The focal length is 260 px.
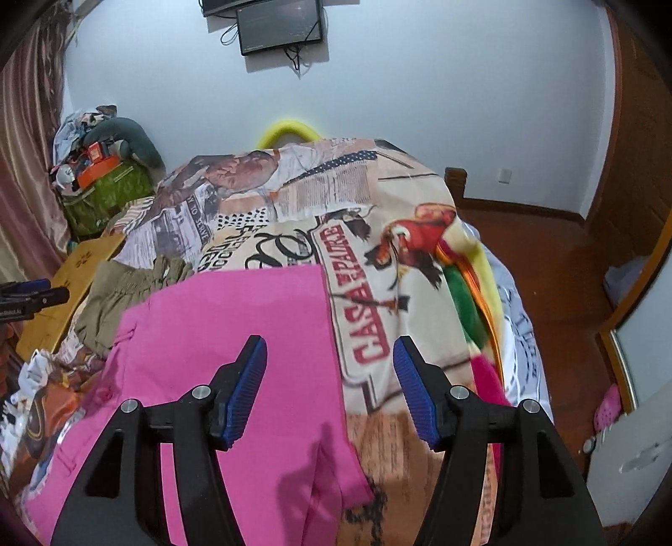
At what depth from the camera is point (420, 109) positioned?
3.448 ft

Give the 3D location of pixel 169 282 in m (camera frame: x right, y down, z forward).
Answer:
(-0.253, 0.005, 0.361)

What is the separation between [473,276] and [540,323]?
0.931 meters

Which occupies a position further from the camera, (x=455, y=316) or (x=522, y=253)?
(x=522, y=253)

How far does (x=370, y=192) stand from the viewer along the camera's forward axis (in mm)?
425

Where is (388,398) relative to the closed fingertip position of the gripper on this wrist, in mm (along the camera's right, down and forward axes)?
(54, 71, 83)

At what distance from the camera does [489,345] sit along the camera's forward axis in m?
0.249

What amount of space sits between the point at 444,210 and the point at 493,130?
124.6 centimetres

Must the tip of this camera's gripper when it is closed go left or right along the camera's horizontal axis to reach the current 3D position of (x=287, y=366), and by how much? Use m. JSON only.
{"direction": "left", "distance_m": 0.041}

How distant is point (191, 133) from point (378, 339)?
5.032ft

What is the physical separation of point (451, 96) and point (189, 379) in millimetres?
1480

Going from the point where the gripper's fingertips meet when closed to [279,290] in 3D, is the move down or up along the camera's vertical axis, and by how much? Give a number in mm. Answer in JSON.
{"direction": "up", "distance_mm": 24}

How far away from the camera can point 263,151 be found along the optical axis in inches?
24.28

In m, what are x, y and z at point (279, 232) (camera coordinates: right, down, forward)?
(-0.082, -0.079, 0.428)

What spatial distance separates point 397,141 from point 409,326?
49.87 inches

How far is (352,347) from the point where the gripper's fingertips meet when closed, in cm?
13.8

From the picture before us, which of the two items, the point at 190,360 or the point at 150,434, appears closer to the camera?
the point at 150,434

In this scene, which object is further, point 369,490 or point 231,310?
point 231,310

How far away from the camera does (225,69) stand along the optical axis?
92.3 centimetres

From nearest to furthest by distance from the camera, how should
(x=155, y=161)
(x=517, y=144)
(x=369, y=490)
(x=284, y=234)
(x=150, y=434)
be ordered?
(x=150, y=434), (x=369, y=490), (x=284, y=234), (x=517, y=144), (x=155, y=161)

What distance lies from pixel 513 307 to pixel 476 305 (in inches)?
2.59

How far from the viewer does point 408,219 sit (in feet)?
1.104

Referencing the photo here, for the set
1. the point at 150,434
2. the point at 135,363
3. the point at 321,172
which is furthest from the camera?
the point at 321,172

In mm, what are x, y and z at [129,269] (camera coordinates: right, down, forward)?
(-417, -19, 429)

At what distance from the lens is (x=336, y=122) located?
1.150 metres

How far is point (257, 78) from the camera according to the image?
97.5 centimetres

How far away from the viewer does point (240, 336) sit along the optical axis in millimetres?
253
